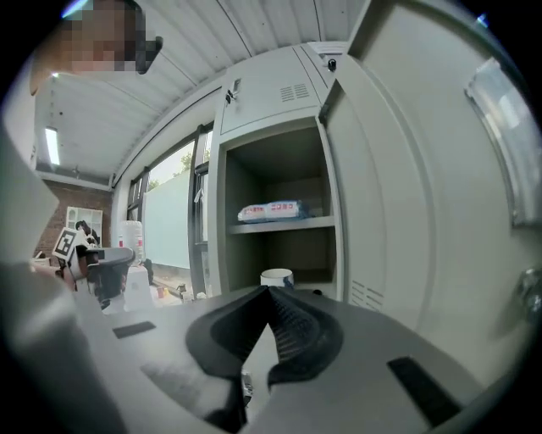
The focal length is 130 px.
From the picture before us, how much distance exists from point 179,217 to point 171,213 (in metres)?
0.232

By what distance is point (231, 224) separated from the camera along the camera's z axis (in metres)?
0.346

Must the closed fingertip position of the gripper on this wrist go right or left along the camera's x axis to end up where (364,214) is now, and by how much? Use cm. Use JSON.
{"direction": "right", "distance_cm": 12.8}

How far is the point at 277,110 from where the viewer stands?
0.246 meters

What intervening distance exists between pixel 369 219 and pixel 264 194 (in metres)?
0.550

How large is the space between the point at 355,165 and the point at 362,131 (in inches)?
1.83

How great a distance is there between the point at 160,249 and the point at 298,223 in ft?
6.889

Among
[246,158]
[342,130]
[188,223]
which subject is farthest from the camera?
[188,223]

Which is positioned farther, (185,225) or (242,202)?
(185,225)

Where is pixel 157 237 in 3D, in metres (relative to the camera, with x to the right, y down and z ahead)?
(-1.710, 0.261, 1.548)

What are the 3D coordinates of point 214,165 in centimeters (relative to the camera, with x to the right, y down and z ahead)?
(-13.8, -13.5, 28.7)

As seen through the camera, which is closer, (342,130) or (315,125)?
(342,130)

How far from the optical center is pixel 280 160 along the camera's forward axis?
412 millimetres

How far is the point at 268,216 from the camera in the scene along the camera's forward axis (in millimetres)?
262

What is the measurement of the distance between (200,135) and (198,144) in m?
0.154

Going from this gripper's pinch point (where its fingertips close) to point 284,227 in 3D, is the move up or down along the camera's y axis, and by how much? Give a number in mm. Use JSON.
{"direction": "up", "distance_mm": 37}

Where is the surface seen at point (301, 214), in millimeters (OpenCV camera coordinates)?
(59, -12, 243)

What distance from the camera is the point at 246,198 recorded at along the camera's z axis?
0.438 meters

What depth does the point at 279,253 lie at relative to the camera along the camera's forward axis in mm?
628

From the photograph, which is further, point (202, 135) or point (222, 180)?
point (202, 135)

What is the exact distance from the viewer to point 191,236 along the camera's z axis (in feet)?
3.920

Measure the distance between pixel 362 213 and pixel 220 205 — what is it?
27.7 centimetres

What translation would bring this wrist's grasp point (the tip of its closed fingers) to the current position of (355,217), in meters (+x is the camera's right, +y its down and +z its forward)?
(0.129, -0.057, 0.059)

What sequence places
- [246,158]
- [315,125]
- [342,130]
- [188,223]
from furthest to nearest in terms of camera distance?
[188,223] > [246,158] > [315,125] > [342,130]

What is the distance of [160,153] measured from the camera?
1653 millimetres

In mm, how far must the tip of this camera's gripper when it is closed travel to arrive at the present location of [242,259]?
317

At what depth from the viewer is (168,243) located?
1410mm
